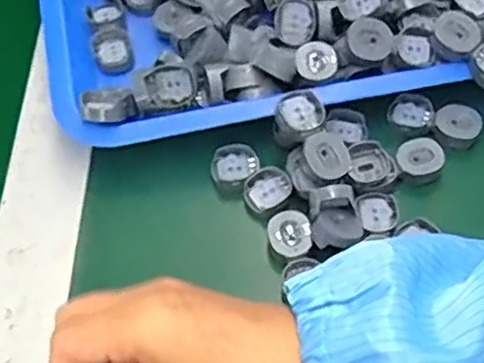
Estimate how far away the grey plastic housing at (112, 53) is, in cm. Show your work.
Edges: (112, 26), (112, 74)
Real size ≈ 3.2 cm
Apparent size = 74 - 26 = 48 px
Focal length ≈ 660 px
Depth = focal length * real size / apparent size = 660 * 3.2 / 48 = 44.0 cm
